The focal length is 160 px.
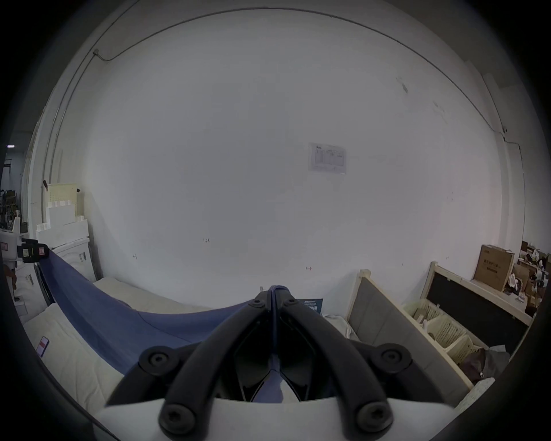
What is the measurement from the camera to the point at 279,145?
0.84 m

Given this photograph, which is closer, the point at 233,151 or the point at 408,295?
the point at 233,151

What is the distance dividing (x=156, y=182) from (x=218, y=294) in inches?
32.26

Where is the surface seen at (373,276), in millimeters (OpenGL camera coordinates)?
(659, -378, -939)

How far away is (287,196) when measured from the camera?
874mm

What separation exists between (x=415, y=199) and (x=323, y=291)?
0.91 meters

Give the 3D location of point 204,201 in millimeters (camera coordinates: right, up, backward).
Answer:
(-405, 112, -869)

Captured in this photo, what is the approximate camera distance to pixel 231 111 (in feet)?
2.62

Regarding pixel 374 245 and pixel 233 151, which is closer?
pixel 233 151

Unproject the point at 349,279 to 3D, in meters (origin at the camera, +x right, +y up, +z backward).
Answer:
(0.471, -0.376, -0.936)

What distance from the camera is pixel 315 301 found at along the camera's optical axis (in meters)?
0.95

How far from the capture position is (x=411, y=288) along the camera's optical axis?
964 millimetres

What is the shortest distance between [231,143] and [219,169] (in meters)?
0.16

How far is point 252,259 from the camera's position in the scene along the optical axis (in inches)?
35.95

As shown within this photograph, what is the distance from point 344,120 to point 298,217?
66.3 cm

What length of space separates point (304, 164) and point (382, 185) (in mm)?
513

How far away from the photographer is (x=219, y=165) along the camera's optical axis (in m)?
0.84

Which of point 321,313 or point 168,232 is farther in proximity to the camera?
point 321,313

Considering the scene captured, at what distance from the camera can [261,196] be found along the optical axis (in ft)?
2.86

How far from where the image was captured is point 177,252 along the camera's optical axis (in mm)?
903

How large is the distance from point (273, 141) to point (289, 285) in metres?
0.84
